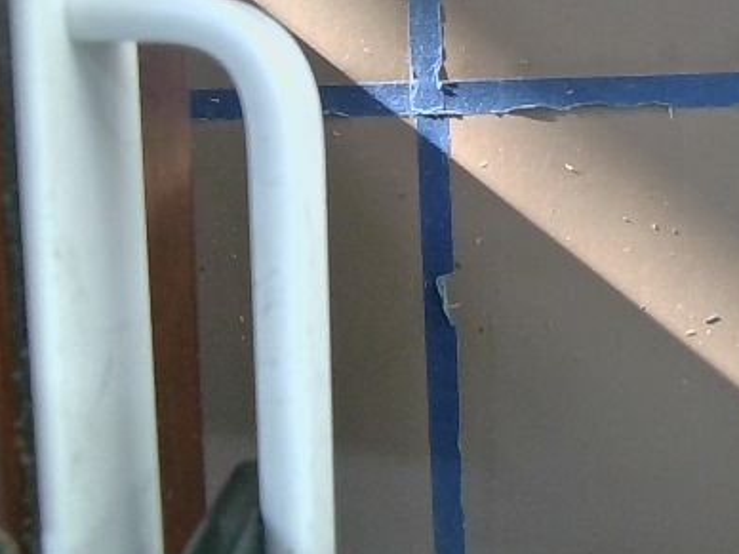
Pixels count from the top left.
Q1. Relative to my fingertips, how far to the side is the white bar handle at pixel (288, 261)? Use cm. Reply in plain English.
A1. Approximately 3.8 centimetres to the left.

Q2. Please report the distance between the lens and the white bar handle at pixel (288, 261). Use cm. Reply in plain English.
A2. About 11.7 centimetres.

Q3. To have my jaws aim straight at the white bar handle at pixel (288, 261), which way in my camera view: up or down? Reply in plain English.
A3. Should be up.

